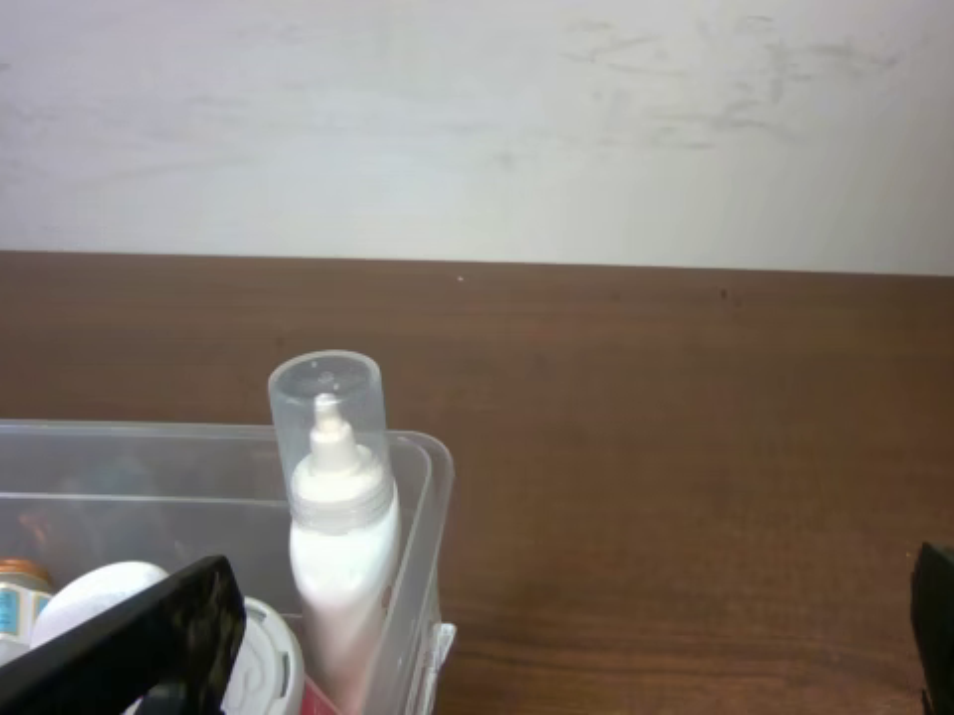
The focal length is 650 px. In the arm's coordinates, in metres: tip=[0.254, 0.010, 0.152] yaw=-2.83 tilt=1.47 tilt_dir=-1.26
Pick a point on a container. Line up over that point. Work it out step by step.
Container: pixel (72, 495)
Going straight down, the gripper lands: below the image
Gap right in the image ≈ -0.188 m
Gap up in the image ≈ 0.124 m
Image right, in the arm's axes = (cos(yaw), sin(yaw)) = (cos(-2.83), sin(-2.83)) = (-0.952, -0.307)
Image up, in the arm's axes = (-sin(yaw), cos(yaw)) = (0.307, -0.952)
Move = gap right · image right + gap up · image up = -0.188 · (-0.952, -0.307) + 0.124 · (0.307, -0.952) = (0.217, -0.060) m
New position = tip + move = (0.254, 0.010) + (0.217, -0.060) = (0.471, -0.050) m
Distance to move = √(0.217² + (-0.060)²) = 0.225 m
Lined up before the move (within 0.02 m)? 0.225 ≥ 0.02, so no
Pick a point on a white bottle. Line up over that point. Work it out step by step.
White bottle: pixel (346, 527)
Going straight down, the gripper lands: below the image
Gap right in the image ≈ -0.059 m
Gap up in the image ≈ 0.069 m
Image right, in the arm's axes = (cos(yaw), sin(yaw)) = (cos(-2.83), sin(-2.83)) = (-0.952, -0.307)
Image up, in the arm's axes = (-sin(yaw), cos(yaw)) = (0.307, -0.952)
Move = gap right · image right + gap up · image up = -0.059 · (-0.952, -0.307) + 0.069 · (0.307, -0.952) = (0.077, -0.048) m
New position = tip + move = (0.254, 0.010) + (0.077, -0.048) = (0.331, -0.038) m
Distance to move = √(0.077² + (-0.048)²) = 0.091 m
Lined up before the move (within 0.02 m)? 0.091 ≥ 0.02, so no
